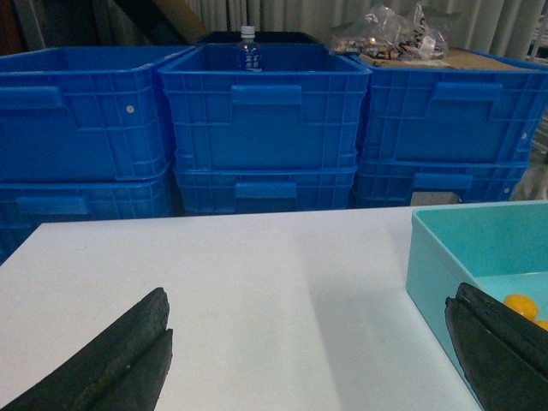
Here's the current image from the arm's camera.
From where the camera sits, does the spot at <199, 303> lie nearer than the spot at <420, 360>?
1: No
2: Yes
1
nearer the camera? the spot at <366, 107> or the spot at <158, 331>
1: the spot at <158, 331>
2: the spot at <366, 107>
1
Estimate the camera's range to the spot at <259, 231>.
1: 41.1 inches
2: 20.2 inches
2
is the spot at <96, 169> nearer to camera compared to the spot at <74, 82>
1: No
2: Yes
1
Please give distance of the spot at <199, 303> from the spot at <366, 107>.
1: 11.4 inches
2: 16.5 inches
2
